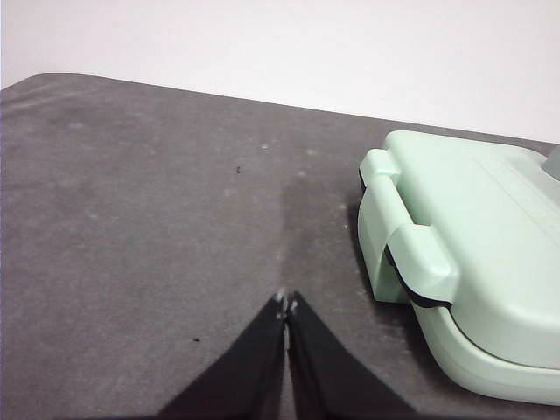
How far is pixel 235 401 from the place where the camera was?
69 mm

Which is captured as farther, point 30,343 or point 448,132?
point 448,132

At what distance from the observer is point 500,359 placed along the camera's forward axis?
0.204 metres

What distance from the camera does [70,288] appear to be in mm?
272

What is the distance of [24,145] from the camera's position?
42.8 cm

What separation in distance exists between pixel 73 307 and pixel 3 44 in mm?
588

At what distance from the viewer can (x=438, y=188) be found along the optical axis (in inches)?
11.51

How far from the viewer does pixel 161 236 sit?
0.334m

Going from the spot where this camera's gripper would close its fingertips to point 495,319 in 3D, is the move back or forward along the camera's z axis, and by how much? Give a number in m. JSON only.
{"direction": "forward", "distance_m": 0.074}

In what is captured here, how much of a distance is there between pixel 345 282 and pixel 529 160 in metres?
0.214

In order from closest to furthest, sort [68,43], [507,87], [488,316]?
[488,316], [68,43], [507,87]

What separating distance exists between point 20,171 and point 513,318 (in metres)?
0.423

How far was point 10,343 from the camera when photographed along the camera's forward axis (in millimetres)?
231

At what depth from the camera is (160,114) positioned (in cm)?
56.7

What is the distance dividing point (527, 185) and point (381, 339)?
17.1cm

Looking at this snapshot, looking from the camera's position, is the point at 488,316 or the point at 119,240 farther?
the point at 119,240

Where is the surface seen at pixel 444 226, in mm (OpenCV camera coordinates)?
(101, 10, 253)

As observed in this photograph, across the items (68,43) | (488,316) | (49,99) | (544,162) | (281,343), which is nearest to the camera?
(281,343)

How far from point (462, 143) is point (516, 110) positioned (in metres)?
0.431

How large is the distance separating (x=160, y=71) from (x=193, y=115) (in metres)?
0.141

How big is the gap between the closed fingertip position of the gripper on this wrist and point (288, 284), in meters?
0.188

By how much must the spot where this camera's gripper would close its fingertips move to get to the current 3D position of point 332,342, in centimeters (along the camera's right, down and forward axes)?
(0.9, 0.0, -3.5)

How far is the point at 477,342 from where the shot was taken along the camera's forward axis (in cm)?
20.7

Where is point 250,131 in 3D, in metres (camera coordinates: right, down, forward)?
(-0.051, -0.112, 0.564)

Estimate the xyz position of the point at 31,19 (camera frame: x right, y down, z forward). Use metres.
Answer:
(-0.396, -0.297, 0.616)

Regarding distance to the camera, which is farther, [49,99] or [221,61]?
[221,61]

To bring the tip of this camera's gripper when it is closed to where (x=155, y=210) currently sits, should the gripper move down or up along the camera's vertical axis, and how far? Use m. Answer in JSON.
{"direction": "up", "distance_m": 0.030}
